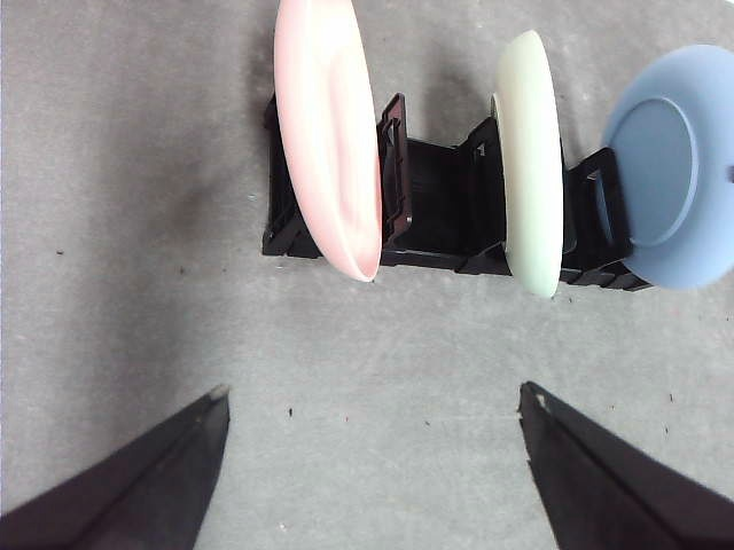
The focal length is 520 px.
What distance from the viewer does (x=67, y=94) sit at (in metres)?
0.36

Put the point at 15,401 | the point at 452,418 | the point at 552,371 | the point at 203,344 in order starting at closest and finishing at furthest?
1. the point at 15,401
2. the point at 203,344
3. the point at 452,418
4. the point at 552,371

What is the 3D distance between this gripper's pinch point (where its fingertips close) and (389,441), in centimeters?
28.4

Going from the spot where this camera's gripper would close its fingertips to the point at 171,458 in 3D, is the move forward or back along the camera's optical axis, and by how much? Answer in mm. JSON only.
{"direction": "back", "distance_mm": 29}

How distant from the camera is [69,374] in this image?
31.4 centimetres

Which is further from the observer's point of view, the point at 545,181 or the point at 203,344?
the point at 203,344

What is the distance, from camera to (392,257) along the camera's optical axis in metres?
0.42

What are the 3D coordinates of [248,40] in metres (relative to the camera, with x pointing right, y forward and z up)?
(-0.106, 0.434, 0.195)

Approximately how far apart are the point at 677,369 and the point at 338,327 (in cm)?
38.2

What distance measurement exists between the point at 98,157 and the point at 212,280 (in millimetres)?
112

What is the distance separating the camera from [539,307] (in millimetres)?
491

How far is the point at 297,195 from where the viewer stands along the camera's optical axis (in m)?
0.26

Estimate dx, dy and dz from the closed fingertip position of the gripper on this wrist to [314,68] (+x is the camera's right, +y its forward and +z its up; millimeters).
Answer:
(-31, 138, 133)

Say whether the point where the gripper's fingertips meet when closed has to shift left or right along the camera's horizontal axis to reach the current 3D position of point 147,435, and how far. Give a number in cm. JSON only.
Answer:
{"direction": "left", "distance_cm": 4.4}

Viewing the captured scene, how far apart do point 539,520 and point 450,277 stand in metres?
0.21

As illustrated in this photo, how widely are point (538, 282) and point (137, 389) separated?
11.03 inches

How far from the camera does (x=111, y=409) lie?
31.9 cm

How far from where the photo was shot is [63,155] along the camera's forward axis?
0.35m

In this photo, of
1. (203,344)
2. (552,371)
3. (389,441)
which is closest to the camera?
(203,344)

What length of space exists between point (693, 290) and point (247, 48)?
1.769 feet

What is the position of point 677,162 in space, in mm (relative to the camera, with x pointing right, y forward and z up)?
(235, 409, 89)

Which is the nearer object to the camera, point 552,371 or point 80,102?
point 80,102

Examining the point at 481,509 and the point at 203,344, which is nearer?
the point at 203,344

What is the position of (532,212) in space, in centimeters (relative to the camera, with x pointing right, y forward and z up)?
(10.2, 33.8, 4.1)

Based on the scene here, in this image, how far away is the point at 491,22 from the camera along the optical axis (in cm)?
57.6

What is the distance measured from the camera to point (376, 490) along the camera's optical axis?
37.6 cm

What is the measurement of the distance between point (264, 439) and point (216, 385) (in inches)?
1.92
